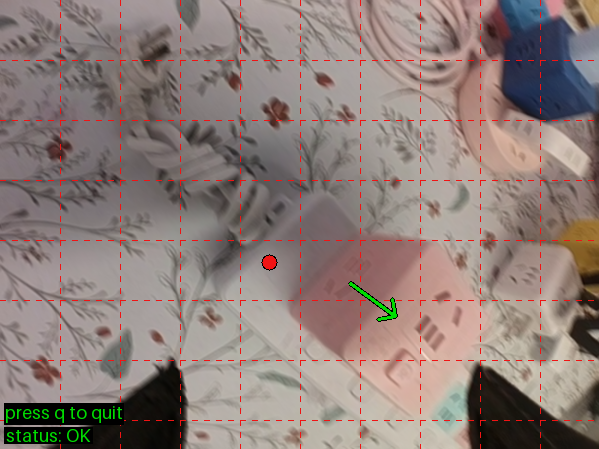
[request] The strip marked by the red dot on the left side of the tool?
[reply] Yes.
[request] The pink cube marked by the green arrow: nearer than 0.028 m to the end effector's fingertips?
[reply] No.
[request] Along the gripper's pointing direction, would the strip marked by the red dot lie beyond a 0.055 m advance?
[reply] Yes.
